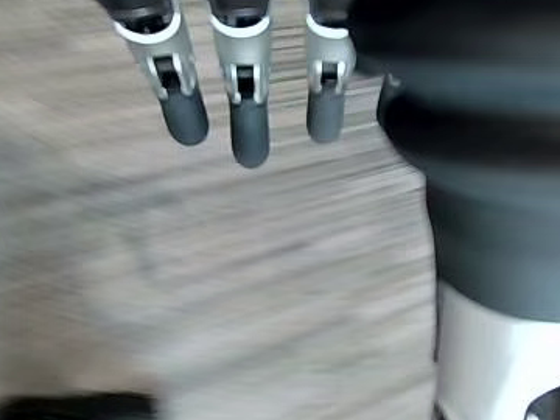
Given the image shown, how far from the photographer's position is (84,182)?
538 millimetres

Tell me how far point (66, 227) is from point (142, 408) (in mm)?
223

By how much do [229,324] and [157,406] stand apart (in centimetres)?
12.6

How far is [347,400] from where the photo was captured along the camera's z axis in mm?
640

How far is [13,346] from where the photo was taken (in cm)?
50.0

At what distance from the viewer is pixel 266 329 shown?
1.987 ft

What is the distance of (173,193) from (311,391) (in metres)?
0.320

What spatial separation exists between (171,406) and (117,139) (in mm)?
323

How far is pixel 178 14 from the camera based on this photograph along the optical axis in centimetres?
12.7

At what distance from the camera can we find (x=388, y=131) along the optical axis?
0.063m

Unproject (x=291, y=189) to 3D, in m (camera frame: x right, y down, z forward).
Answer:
(0.017, -0.028, 0.632)

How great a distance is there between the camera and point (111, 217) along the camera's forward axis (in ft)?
1.791

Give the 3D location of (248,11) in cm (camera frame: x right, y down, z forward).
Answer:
(-0.7, -4.8, 11.8)

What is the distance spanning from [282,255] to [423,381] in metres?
0.298

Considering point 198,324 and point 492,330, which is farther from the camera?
point 198,324

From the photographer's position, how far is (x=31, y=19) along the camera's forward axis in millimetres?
536

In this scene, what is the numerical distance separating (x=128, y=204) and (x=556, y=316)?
539mm

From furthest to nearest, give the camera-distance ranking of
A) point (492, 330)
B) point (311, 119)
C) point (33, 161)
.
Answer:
1. point (33, 161)
2. point (311, 119)
3. point (492, 330)

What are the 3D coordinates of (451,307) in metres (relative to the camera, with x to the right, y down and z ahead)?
(0.025, 0.014, 0.067)

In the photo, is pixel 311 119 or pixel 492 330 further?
pixel 311 119

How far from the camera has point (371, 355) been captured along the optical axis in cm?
65.6

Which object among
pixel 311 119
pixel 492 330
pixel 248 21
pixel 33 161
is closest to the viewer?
pixel 492 330

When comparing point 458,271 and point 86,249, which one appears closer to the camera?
point 458,271
